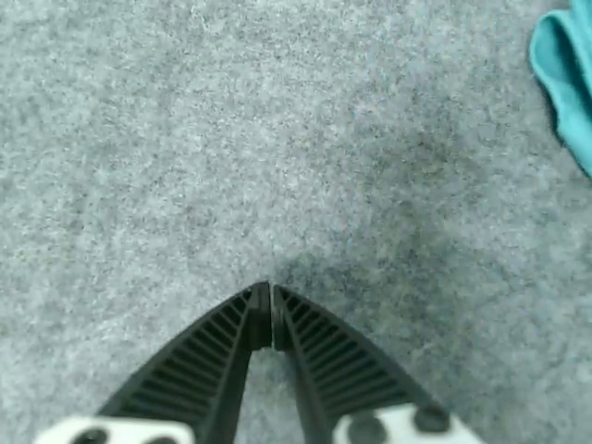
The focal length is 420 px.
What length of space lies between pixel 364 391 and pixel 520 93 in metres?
0.137

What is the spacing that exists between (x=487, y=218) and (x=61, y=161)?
15.7 cm

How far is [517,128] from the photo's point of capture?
0.537 ft

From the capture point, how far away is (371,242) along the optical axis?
0.511 feet

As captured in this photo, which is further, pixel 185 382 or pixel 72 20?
pixel 72 20

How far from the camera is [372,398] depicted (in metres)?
0.084

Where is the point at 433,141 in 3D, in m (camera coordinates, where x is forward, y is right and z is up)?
(0.161, 0.055, 0.029)

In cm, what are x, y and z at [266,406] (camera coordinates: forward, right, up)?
(14.9, -0.8, -6.7)

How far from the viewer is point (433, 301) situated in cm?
15.6

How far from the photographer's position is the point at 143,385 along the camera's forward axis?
0.089 meters

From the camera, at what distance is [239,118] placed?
15.6cm

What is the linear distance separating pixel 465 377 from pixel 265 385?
0.242ft

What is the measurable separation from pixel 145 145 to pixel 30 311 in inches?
2.73

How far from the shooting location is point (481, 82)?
0.164 m

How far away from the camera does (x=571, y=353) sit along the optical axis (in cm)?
16.0

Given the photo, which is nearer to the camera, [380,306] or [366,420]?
[366,420]

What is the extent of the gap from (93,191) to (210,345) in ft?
0.261

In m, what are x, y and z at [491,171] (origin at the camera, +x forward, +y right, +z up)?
(0.161, 0.077, 0.018)

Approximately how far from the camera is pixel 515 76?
165 millimetres

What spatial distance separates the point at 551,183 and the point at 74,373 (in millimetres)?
187

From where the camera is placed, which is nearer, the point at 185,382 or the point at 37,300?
the point at 185,382
